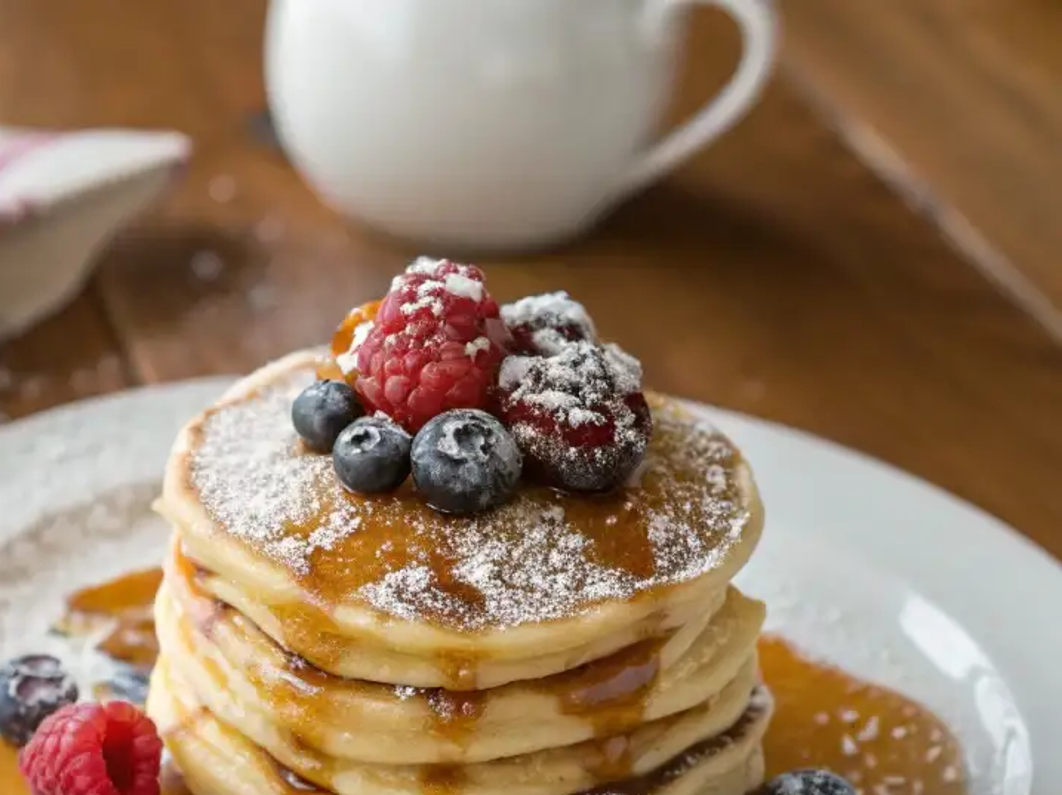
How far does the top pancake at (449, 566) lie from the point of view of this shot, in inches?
17.9 in

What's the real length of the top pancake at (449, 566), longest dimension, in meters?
0.089 m

